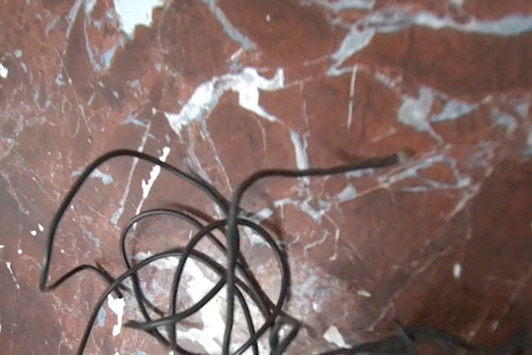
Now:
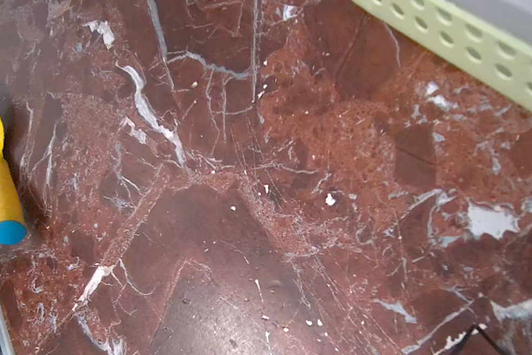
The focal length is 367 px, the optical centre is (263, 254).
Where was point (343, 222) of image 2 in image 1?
[21, 92]
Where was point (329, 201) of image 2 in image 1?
[3, 72]
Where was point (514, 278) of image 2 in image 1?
[176, 70]
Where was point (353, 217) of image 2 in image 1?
[27, 81]
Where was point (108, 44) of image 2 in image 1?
out of view
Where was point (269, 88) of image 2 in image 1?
out of view
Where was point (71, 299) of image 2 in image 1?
out of view
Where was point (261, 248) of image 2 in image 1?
out of view
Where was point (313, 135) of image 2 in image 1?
out of view
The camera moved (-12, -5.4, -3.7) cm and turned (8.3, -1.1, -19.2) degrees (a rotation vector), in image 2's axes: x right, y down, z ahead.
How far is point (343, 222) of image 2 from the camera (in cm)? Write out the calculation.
Match in image 1: (21, 92)
Lens distortion: small, but non-square pixels can throw off triangulation
Estimated depth ≈ 20.3 cm
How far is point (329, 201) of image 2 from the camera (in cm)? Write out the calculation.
Match in image 1: (3, 72)
Lens distortion: small, but non-square pixels can throw off triangulation
Estimated depth ≈ 20.8 cm
